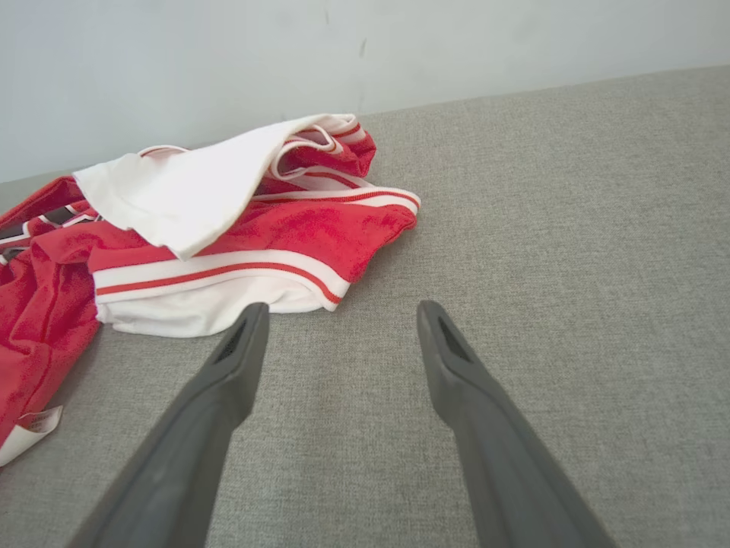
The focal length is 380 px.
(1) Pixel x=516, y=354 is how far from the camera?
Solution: The distance from the camera to pixel x=516, y=354 comes out to 15.8 centimetres.
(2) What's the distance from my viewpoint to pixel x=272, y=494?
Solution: Measured from the camera, pixel x=272, y=494 is 14.3 centimetres away.
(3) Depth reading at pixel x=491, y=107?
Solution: The camera is separated from pixel x=491, y=107 by 29.4 centimetres.
